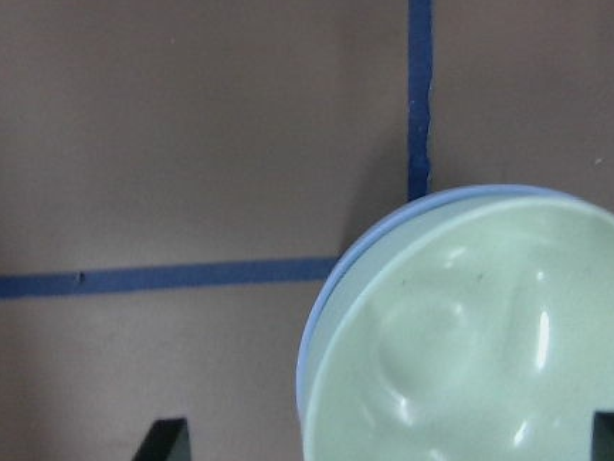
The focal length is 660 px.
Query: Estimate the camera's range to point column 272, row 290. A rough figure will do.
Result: Point column 272, row 290 appears at a camera distance of 28 centimeters.
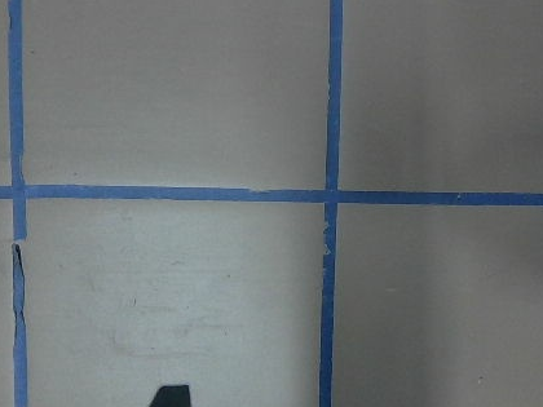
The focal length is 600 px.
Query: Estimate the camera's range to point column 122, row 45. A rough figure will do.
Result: Point column 122, row 45 appears at a camera distance of 46 centimeters.
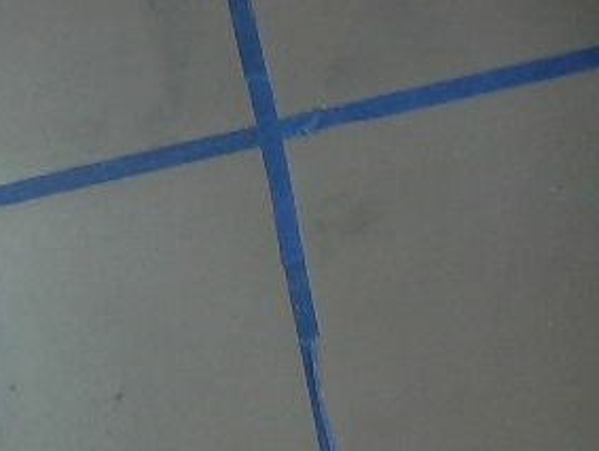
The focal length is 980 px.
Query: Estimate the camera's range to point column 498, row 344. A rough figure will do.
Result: Point column 498, row 344 appears at a camera distance of 49 centimeters.
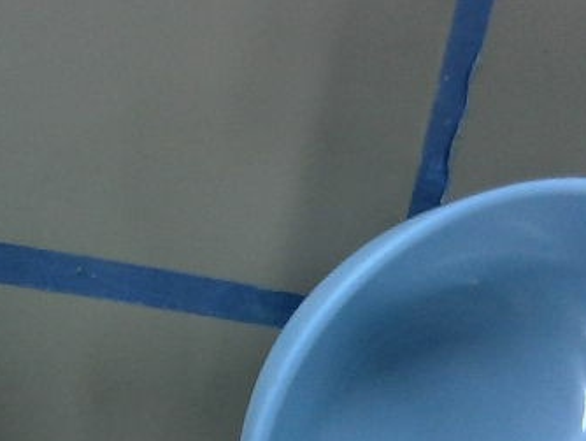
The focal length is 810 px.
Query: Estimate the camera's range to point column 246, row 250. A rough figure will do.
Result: Point column 246, row 250 appears at a camera distance of 21 centimeters.
